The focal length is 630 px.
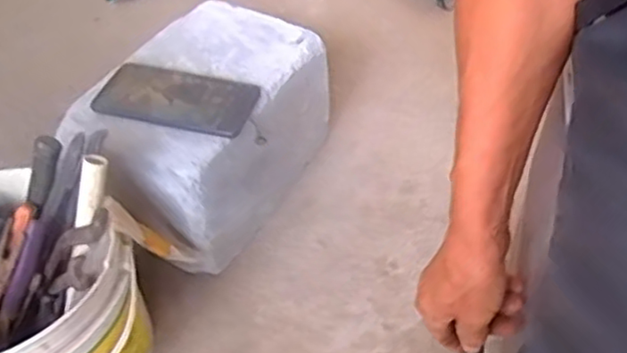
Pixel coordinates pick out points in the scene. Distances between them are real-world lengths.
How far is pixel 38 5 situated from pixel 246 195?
2.245 feet

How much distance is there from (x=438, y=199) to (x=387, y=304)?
16.3 cm

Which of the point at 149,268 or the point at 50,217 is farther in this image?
the point at 149,268

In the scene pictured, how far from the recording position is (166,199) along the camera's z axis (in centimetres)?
67.5

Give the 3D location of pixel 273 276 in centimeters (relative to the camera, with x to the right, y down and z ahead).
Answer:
(-4.2, 11.6, 77.2)

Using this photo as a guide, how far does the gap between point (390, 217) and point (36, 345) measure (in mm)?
422

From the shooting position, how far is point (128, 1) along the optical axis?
1154 millimetres

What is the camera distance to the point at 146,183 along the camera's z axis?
2.213 feet

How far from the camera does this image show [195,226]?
2.290 ft

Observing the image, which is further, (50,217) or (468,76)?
(50,217)

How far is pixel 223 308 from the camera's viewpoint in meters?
0.748

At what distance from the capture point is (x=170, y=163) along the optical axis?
0.668 m

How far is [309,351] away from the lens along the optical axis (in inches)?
28.00

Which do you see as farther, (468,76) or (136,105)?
(136,105)

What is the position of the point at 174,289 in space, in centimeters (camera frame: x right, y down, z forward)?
(-15.2, 12.7, 76.9)

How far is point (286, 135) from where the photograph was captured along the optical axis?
0.803 metres

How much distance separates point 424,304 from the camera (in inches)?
20.11

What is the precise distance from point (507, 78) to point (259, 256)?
0.468m

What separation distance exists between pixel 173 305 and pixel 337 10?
588mm

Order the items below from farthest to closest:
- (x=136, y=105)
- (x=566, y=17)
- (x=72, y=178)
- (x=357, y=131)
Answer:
(x=357, y=131) > (x=136, y=105) > (x=72, y=178) > (x=566, y=17)

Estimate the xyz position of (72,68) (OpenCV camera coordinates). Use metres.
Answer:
(-0.386, -0.181, 1.106)

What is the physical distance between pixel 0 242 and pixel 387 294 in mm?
392

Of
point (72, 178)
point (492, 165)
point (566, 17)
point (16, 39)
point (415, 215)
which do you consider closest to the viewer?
point (566, 17)
